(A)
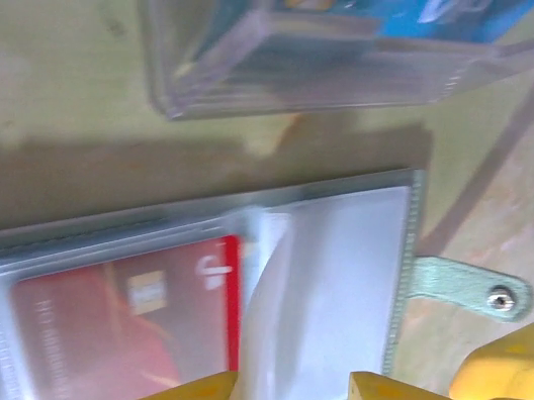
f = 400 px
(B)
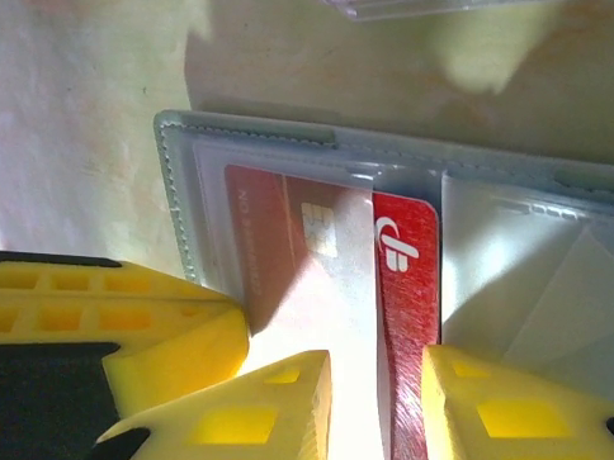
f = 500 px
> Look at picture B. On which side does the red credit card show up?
right
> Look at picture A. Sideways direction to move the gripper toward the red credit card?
left
